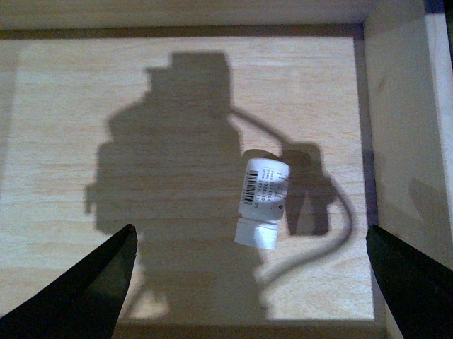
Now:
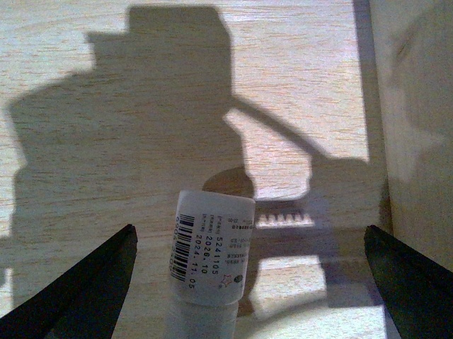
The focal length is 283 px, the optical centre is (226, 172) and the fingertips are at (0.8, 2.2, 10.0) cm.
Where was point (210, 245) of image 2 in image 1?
[266, 186]
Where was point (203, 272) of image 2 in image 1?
[262, 200]
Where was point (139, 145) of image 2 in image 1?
[220, 136]
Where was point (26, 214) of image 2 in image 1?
[153, 173]
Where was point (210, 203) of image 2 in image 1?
[267, 164]
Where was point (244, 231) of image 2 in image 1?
[284, 181]
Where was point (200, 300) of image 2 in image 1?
[260, 215]
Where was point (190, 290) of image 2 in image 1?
[255, 209]
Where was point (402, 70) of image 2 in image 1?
[380, 98]
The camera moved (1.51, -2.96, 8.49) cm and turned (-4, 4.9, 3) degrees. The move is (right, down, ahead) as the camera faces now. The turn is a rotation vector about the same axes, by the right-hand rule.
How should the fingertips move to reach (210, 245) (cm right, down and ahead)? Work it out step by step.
Match in image 1: (266, 186)
Lens distortion: small
With the camera's turn undone = (266, 186) rotated by (4, -4.9, -3) degrees = (242, 165)
Disparity in y = 165 - 245 = -80 px
Pixels from centre = 165 - 172 = -7 px
Depth = (focal length * move down - pixels from centre * move ahead) / disparity = (283 * (-2.96) - (-7) * 8.49) / (-80) = (-837.68 - (-59.43)) / (-80) = -778.25 / (-80) = 9.7 cm
Right of the camera = (x - centre x) * depth / focal length = (210 - 226) * 9.7 / 283 = -0.5 cm
Down from the camera = (y - centre y) * depth / focal length = (245 - 172) * 9.7 / 283 = 2.5 cm
Offset = (right, down, depth) - fingertips = (-0.5, 2.5, 9.7) - (0.8, 2.2, 10.0) = (-1.3, 0.3, -0.3) cm
Would the fingertips close on that exact spot? yes
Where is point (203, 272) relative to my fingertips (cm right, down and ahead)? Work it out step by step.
Match in image 1: (262, 200)
Lens distortion: small
With the camera's turn undone = (262, 200) rotated by (4, -4.9, -3) degrees = (238, 179)
Disparity in y = 179 - 272 = -93 px
Pixels from centre = 179 - 172 = 7 px
Depth = (focal length * move down - pixels from centre * move ahead) / disparity = (283 * (-2.96) - 7 * 8.49) / (-93) = (-837.68 - 59.43) / (-93) = -897.11 / (-93) = 9.6 cm
Right of the camera = (x - centre x) * depth / focal length = (203 - 226) * 9.6 / 283 = -0.8 cm
Down from the camera = (y - centre y) * depth / focal length = (272 - 172) * 9.6 / 283 = 3.4 cm
Offset = (right, down, depth) - fingertips = (-0.8, 3.4, 9.6) - (0.8, 2.2, 10.0) = (-1.6, 1.2, -0.4) cm
Would the fingertips close on that exact spot? yes
